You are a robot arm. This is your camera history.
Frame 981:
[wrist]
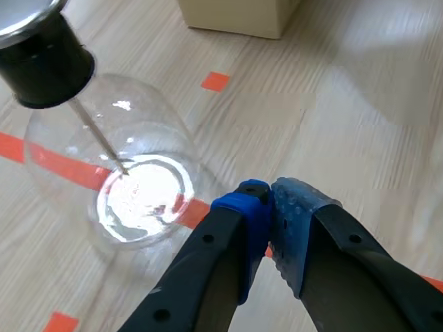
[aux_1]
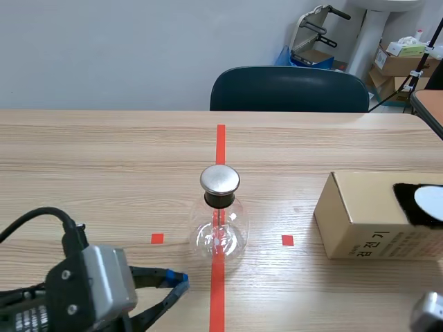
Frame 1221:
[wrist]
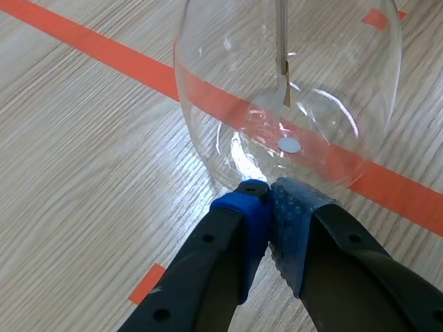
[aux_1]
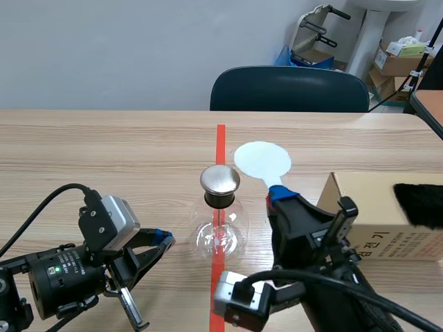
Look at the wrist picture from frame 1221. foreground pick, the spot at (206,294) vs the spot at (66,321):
spot at (206,294)
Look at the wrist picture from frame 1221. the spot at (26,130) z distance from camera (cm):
24.9
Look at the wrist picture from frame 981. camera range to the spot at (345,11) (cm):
34.3
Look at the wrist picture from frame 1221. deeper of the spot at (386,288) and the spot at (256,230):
spot at (256,230)
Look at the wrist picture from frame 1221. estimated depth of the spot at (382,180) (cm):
18.5
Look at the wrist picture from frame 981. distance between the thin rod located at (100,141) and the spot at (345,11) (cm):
25.5
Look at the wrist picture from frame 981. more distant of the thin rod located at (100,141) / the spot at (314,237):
thin rod located at (100,141)
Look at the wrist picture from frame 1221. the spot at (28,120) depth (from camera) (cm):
25.4
